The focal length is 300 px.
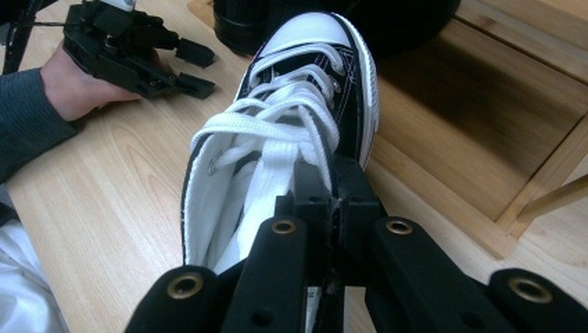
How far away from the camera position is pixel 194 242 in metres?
0.13

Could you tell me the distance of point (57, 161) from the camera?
332 mm

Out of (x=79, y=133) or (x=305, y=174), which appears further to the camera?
(x=79, y=133)

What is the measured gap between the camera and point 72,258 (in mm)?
284

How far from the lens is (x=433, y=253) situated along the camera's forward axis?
6.3 centimetres

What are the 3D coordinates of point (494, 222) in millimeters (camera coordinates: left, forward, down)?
(-167, 249, 47)

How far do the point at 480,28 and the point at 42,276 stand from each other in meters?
0.55

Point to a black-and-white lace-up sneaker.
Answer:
(278, 118)

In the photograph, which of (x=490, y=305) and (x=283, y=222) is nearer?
(x=490, y=305)

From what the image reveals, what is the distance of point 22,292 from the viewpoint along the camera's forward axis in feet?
0.96

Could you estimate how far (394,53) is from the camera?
33.9cm

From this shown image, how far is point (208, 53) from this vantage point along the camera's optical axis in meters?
0.36

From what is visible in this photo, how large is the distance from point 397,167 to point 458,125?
7.9 cm

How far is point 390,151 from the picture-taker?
0.944ft

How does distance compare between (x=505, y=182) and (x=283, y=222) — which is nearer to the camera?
(x=283, y=222)

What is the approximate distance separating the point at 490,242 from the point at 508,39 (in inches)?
9.18

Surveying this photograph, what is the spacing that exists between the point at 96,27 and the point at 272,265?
30.1 cm

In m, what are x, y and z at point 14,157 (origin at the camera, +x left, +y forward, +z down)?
(0.290, 0.311, -0.009)
